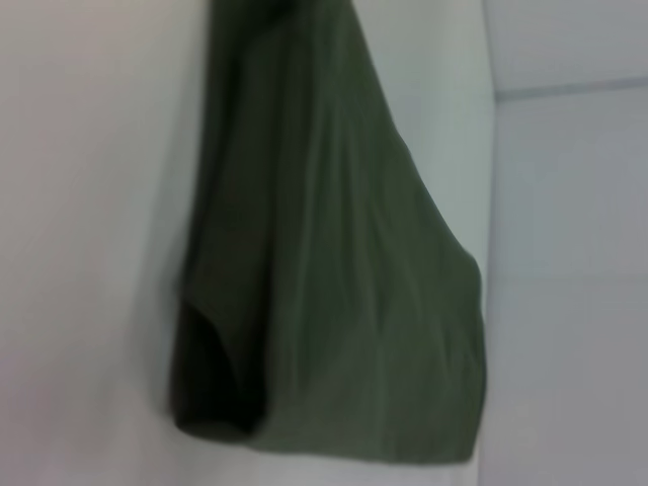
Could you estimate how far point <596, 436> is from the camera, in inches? I'd say 34.4 inches.
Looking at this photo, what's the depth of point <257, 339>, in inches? That's 9.1 inches.
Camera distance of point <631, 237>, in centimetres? It's 100.1 centimetres away.
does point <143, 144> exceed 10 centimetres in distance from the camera yes
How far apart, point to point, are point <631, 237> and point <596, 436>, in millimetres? Around 329 millimetres, point to point.
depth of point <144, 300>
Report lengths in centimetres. It's 18.7 centimetres away.
